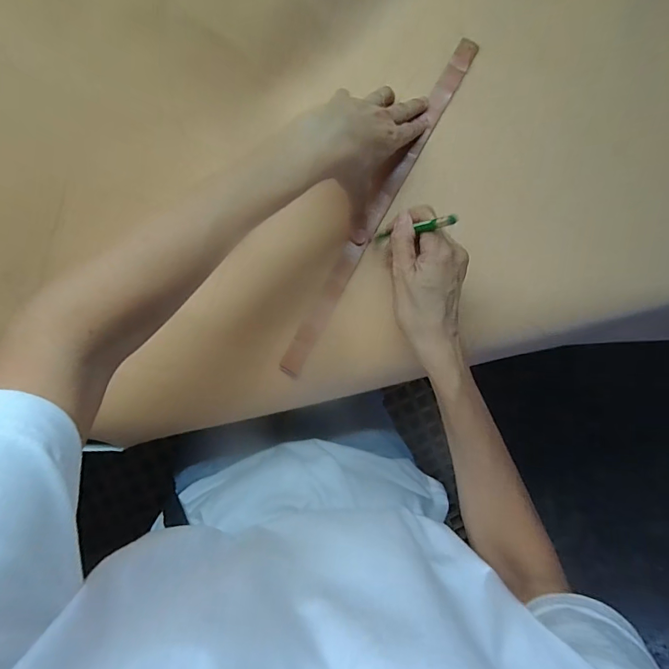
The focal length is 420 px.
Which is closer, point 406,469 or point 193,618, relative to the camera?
point 193,618

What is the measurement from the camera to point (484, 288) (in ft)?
1.762

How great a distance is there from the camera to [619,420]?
4.386 feet

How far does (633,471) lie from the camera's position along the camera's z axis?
4.408ft

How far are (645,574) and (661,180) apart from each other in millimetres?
1443

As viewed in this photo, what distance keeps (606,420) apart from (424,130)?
1303 mm

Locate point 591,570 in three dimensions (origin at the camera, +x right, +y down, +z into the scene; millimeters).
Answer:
(813, 745, 1316)

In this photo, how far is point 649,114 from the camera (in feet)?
1.424

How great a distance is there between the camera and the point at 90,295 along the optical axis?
8.95 inches

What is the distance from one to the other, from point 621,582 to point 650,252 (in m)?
1.352

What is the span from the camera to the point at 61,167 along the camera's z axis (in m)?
0.343

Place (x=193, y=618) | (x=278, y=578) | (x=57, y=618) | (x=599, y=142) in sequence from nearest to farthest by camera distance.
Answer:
(x=57, y=618) → (x=193, y=618) → (x=278, y=578) → (x=599, y=142)

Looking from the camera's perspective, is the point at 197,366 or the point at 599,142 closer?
the point at 197,366

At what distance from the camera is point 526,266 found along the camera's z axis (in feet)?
1.694

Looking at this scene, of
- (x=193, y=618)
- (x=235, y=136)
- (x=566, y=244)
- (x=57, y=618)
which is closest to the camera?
(x=57, y=618)

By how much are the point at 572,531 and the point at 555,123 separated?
132.9 cm

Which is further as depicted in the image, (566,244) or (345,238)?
(566,244)

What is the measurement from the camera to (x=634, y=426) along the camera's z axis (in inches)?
52.46

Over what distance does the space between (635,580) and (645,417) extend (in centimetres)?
52.1

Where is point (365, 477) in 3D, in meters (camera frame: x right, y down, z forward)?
(0.033, 0.153, 0.446)

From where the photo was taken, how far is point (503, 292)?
0.532 m

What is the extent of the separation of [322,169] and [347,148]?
0.086 ft

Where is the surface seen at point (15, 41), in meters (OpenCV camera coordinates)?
(-0.233, -0.214, 0.304)
